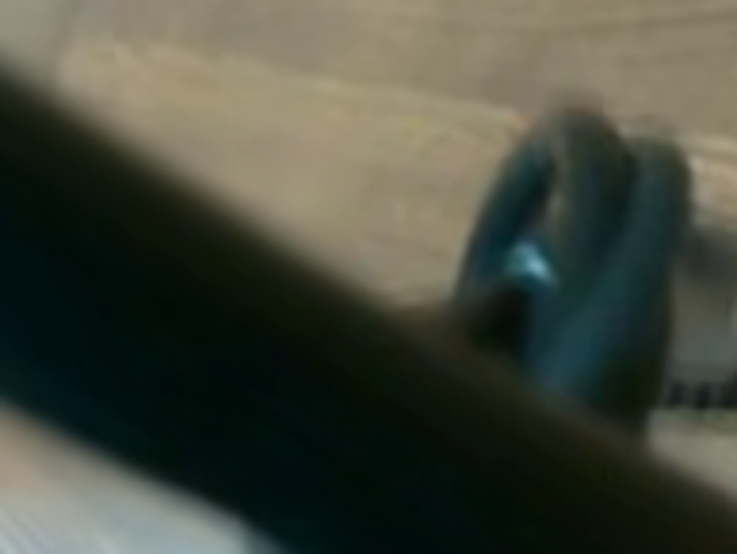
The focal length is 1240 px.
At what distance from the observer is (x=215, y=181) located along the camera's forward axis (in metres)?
0.76

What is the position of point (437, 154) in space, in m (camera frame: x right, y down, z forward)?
(0.036, -0.060, 0.613)

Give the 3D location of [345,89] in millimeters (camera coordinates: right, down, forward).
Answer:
(-10, -101, 687)

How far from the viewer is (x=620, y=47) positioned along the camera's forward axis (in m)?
0.54

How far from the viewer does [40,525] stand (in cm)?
82.7

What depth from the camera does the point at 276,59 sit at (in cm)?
74.9

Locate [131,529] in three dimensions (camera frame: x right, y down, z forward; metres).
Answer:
(-0.132, 0.146, 0.745)

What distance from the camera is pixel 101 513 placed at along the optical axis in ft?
2.54

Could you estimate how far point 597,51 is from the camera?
1.794 feet

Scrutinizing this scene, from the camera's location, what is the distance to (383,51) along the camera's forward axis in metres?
0.67

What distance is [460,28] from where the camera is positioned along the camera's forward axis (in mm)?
625

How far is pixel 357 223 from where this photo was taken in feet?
2.12
